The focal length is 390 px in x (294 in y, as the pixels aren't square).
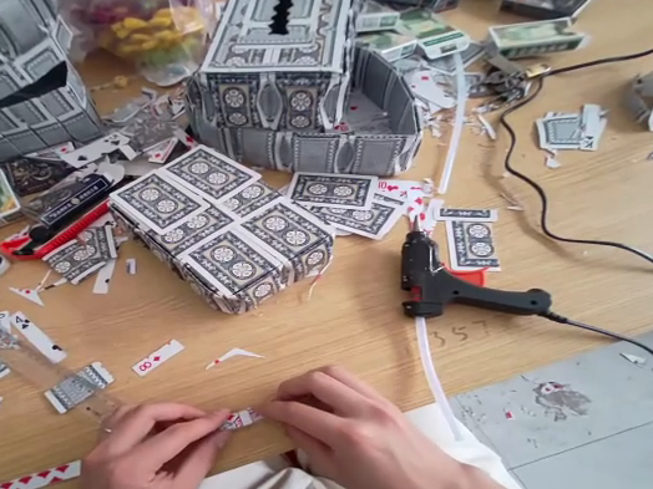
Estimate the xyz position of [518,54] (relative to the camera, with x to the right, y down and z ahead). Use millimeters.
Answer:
(206, -275, 572)

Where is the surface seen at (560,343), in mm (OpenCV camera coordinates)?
(189, 113, 352)

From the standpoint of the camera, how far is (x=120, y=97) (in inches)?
21.28

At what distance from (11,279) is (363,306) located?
1.185 feet

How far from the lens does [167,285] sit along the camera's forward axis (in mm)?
361

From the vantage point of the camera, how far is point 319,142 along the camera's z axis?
1.348 ft

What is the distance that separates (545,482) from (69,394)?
1115 millimetres

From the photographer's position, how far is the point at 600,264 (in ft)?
1.313

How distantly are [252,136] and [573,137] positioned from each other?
0.330m

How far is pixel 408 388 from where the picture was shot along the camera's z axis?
308mm

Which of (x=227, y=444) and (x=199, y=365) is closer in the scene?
(x=227, y=444)

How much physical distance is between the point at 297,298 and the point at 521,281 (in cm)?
19.7

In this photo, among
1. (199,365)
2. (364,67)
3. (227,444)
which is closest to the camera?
(227,444)

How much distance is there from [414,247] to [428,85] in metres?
0.307

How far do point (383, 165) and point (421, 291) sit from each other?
0.178m

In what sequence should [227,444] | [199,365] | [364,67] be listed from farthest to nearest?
[364,67], [199,365], [227,444]

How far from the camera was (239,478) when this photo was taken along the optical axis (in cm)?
36.7

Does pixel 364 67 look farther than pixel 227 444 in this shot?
Yes

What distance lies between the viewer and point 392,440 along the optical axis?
230mm

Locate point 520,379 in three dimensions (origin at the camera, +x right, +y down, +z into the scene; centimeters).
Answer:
(48.9, 46.6, 104.5)

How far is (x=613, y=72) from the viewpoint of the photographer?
562 millimetres

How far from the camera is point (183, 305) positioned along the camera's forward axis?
34.7 centimetres
